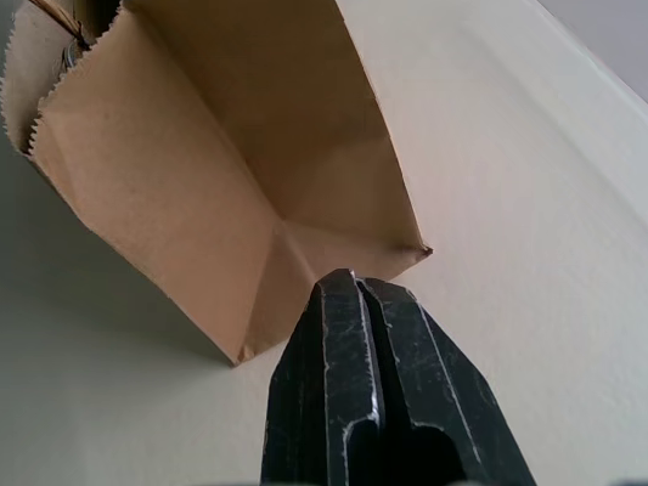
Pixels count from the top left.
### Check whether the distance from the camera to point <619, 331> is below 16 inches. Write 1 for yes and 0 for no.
1

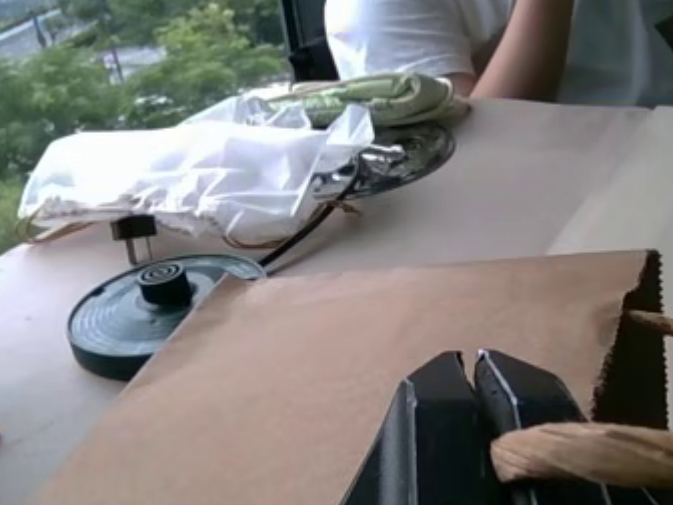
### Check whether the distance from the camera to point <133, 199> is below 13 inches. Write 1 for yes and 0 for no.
0

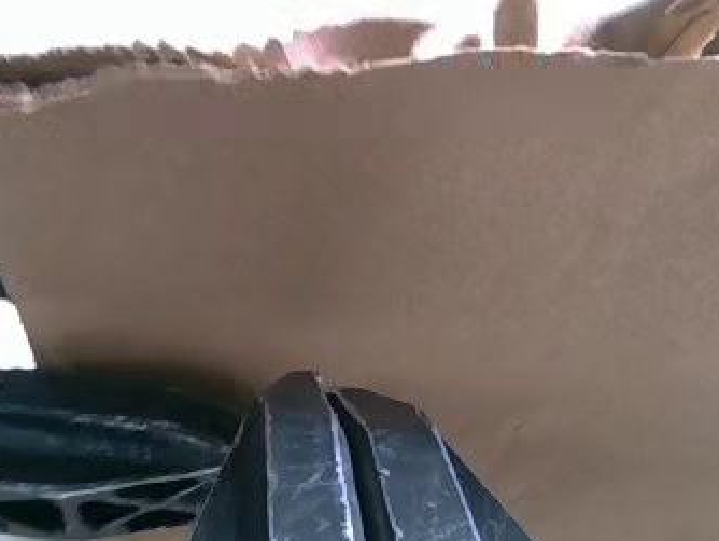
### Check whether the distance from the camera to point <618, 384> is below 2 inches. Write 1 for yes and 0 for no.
0

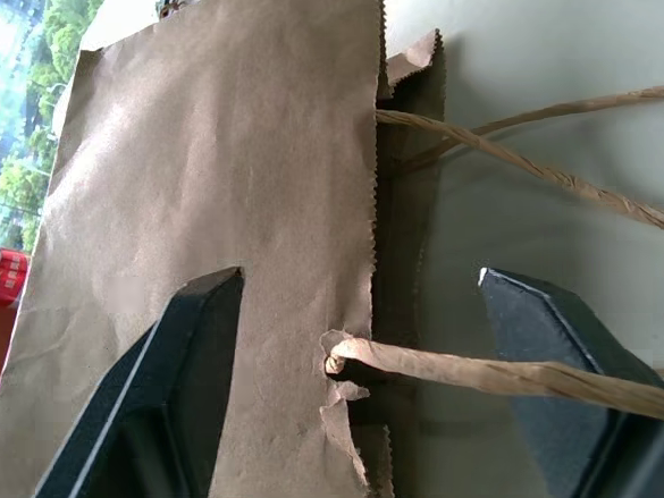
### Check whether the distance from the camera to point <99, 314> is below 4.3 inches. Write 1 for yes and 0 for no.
0

